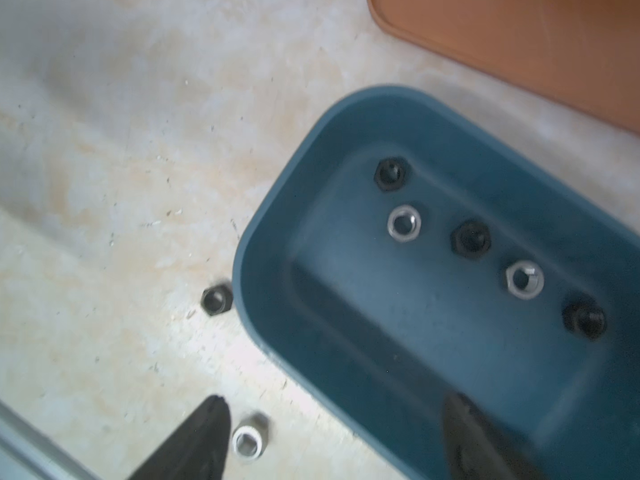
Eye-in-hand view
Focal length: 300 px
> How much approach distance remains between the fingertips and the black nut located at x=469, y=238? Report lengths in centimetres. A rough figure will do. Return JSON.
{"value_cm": 13}
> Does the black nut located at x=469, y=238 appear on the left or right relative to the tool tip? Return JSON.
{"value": "right"}
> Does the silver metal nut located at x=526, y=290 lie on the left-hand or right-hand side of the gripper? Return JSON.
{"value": "right"}
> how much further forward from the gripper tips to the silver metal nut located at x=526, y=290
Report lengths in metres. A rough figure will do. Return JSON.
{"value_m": 0.11}
